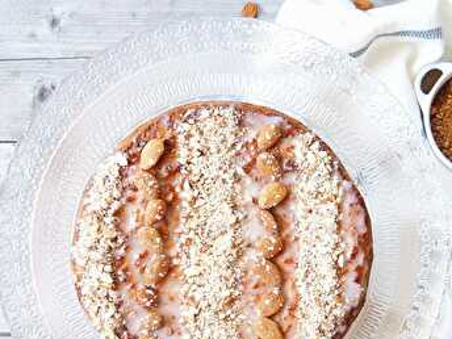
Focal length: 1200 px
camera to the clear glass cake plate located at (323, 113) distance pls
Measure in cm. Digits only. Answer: 91.9
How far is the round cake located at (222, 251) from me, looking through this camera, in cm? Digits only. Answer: 83.6
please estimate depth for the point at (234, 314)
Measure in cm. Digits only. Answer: 84.0
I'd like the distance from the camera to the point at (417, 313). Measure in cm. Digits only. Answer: 90.9
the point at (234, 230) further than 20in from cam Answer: yes
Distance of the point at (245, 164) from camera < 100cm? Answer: yes
